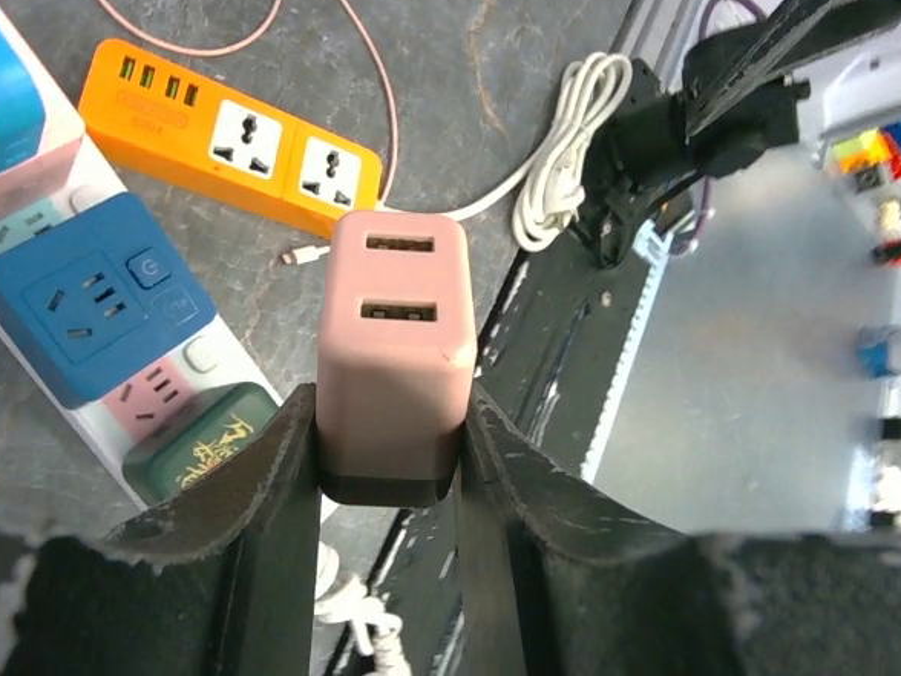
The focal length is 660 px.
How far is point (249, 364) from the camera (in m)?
0.324
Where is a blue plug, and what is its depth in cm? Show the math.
Location: (95, 293)
Edge pixels: (18, 347), (171, 245)
Size in pixels = sqrt((171 - 18)^2 + (347 - 245)^2) = 184 px
Physical size ≈ 6.4 cm
Depth = focal length * physical size / size in pixels = 660 * 6.4 / 184 = 23.0 cm
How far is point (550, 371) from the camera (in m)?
0.472
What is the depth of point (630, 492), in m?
0.492
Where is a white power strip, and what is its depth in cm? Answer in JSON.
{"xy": [212, 360], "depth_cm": 31.1}
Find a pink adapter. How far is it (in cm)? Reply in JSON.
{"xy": [397, 330], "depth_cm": 10.5}
